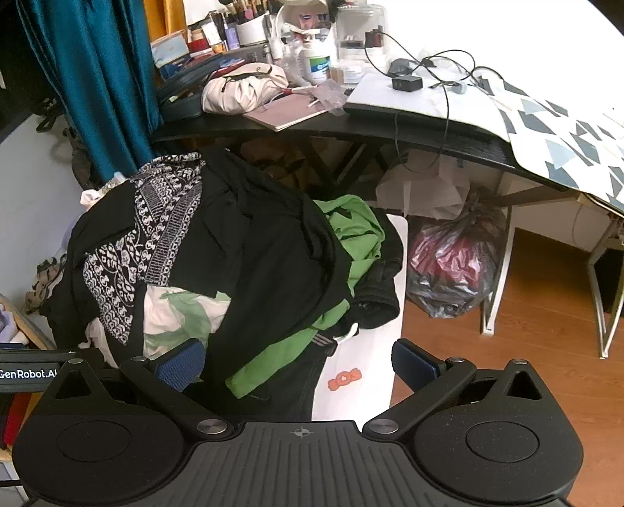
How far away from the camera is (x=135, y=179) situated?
50.6cm

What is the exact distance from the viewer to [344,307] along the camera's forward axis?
47.1 centimetres

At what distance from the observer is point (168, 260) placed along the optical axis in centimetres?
46.8

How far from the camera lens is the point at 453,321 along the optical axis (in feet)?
3.296

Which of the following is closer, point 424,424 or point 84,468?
point 84,468

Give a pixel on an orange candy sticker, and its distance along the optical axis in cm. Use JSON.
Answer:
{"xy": [344, 379], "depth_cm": 47.9}

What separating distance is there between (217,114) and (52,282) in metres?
1.689

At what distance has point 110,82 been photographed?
0.546 m

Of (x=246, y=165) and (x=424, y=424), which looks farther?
(x=246, y=165)

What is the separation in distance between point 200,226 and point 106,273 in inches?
8.03

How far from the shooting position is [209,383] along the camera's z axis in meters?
0.463

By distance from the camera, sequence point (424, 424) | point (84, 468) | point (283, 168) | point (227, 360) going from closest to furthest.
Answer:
1. point (84, 468)
2. point (424, 424)
3. point (227, 360)
4. point (283, 168)

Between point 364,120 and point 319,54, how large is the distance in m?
0.348

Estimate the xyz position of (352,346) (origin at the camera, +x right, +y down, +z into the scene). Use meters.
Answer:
(0.102, 0.131, 0.507)

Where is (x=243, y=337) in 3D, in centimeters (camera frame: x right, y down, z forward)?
(-8.2, 10.0, 44.1)

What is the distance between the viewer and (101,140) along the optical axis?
0.678 meters

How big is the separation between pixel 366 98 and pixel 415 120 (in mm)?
123

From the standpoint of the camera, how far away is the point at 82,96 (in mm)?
529
